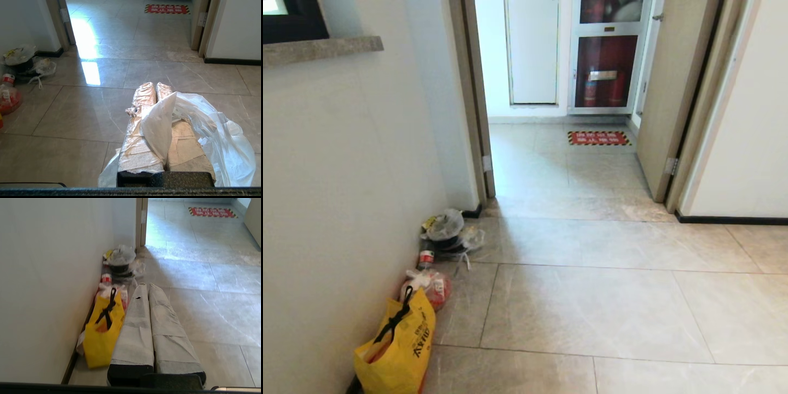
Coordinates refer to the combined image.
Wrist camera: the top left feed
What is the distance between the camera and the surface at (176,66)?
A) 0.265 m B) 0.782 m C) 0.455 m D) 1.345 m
D) 1.345 m
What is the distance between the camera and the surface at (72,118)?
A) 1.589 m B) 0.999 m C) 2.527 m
B) 0.999 m
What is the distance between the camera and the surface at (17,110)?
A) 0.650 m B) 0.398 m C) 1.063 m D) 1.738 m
C) 1.063 m
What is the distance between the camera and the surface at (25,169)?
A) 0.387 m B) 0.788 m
B) 0.788 m
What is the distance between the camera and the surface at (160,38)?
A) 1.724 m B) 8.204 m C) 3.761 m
A) 1.724 m
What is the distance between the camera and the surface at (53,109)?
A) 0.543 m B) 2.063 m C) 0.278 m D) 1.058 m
D) 1.058 m
